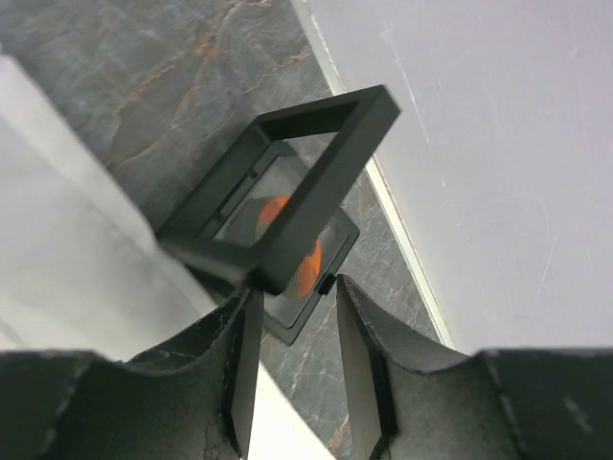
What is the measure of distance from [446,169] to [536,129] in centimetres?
6.1

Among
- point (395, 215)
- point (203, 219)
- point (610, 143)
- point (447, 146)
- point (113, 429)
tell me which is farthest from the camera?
point (395, 215)

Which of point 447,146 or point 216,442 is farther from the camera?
point 447,146

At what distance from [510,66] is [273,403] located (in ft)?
0.658

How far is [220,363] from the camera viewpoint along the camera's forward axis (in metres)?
0.074

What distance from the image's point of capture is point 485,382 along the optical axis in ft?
0.121

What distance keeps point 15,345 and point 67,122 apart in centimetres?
7.3

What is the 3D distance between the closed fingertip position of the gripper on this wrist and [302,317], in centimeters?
3.7

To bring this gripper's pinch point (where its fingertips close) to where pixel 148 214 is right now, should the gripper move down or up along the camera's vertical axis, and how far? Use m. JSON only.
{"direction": "up", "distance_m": 0.027}

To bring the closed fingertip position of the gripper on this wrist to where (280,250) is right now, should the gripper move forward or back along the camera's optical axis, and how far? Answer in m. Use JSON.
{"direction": "back", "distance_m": 0.059}

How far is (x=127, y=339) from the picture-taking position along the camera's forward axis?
0.430ft

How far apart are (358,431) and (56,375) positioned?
83 mm

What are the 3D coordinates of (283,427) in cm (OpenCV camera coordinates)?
(-1.1, 9.6, 18.1)

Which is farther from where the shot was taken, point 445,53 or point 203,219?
point 445,53

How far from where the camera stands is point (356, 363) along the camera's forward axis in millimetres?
98

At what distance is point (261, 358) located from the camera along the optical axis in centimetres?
17.8

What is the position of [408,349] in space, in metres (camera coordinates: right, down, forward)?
(0.022, 0.025, 0.078)

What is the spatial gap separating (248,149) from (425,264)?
0.218 meters

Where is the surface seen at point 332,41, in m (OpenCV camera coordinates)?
(0.018, -0.123, 0.241)

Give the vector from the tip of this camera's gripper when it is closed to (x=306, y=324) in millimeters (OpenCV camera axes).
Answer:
(3, 28, 45)

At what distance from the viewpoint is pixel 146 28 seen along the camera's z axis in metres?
0.138

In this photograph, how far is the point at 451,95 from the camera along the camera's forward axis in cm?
21.3

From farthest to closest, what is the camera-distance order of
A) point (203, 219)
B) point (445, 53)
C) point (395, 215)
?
point (395, 215)
point (445, 53)
point (203, 219)

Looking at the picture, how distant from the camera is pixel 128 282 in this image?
0.426 feet

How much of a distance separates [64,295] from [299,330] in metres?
0.099

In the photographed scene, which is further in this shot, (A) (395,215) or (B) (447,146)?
(A) (395,215)

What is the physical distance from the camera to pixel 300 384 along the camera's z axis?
0.192m
